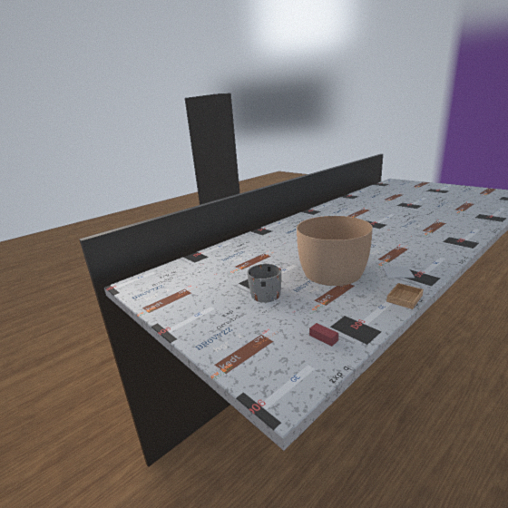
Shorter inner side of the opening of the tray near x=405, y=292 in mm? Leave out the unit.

55

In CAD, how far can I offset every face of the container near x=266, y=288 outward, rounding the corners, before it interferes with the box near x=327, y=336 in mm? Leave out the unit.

153

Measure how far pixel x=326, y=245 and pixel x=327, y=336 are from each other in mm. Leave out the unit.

248

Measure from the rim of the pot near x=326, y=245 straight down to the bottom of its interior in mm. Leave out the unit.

134

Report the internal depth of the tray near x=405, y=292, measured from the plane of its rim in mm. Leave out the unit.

14

